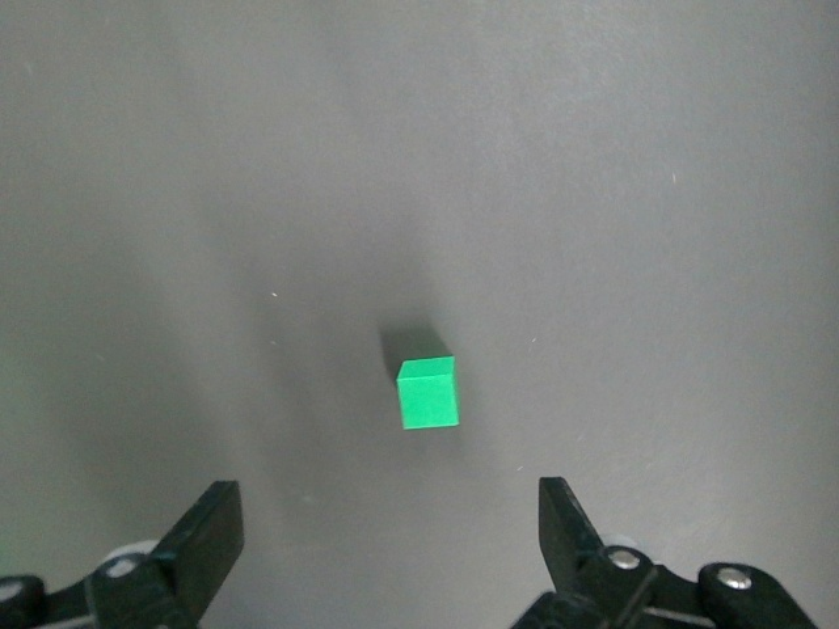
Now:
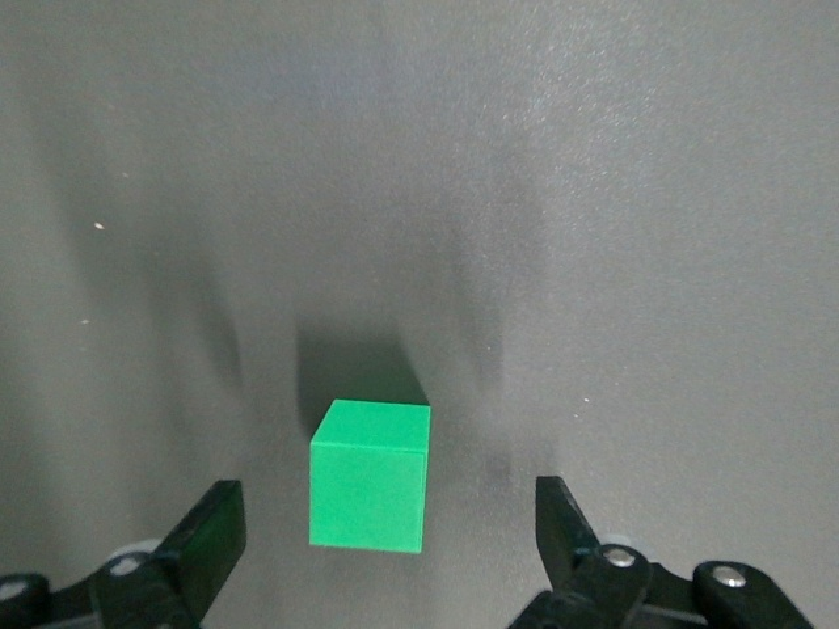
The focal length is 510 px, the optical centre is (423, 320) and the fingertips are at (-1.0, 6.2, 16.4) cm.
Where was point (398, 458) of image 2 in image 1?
[440, 380]
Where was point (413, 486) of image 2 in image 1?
[449, 392]
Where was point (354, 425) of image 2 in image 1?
[416, 369]
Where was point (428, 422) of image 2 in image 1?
[453, 363]
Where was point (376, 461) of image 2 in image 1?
[429, 383]
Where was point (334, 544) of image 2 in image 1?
[415, 427]
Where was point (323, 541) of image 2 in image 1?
[410, 426]
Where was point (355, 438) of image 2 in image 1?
[418, 374]
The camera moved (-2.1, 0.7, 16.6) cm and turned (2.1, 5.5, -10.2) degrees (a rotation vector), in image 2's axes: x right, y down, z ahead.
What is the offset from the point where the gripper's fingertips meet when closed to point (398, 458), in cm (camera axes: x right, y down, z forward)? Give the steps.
Same point in image 1: (440, 380)
Lens distortion: small
Without the rotation = (440, 380) rotated by (-2.1, -5.5, 10.2) degrees = (379, 397)
Parallax in y = 397 − 458 = -61 px
Pixels from centre = 397 − 320 = 77 px
Depth = (focal length × move down − pixels from centre × move ahead) / parallax = (510 × 0.7 − 77 × 16.6) / (-61) = (357 − 1278.2) / (-61) = -921.2 / (-61) = 15.1 cm
Right of the camera = (x − centre x) × depth / focal length = (398 − 423) × 15.1 / 510 = -0.7 cm
Down from the camera = (y − centre y) × depth / focal length = (458 − 320) × 15.1 / 510 = 4.1 cm
Offset = (right, down, depth) − fingertips = (-0.7, 4.1, 15.1) − (-1.0, 6.2, 16.4) = (0.3, -2.1, -1.3) cm
Is that point where the fingertips would close? no
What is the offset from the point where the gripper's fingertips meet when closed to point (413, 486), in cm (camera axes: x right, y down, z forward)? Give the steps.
Same point in image 1: (449, 392)
Lens distortion: small
Without the rotation = (449, 392) rotated by (-2.1, -5.5, 10.2) degrees = (385, 410)
Parallax in y = 410 − 486 = -76 px
Pixels from centre = 410 − 320 = 90 px
Depth = (focal length × move down − pixels from centre × move ahead) / parallax = (510 × 0.7 − 90 × 16.6) / (-76) = (357 − 1494) / (-76) = -1137 / (-76) = 15.0 cm
Right of the camera = (x − centre x) × depth / focal length = (413 − 423) × 15.0 / 510 = -0.3 cm
Down from the camera = (y − centre y) × depth / focal length = (486 − 320) × 15.0 / 510 = 4.9 cm
Offset = (right, down, depth) − fingertips = (-0.3, 4.9, 15.0) − (-1.0, 6.2, 16.4) = (0.7, -1.3, -1.4) cm
Is that point where the fingertips would close? maybe
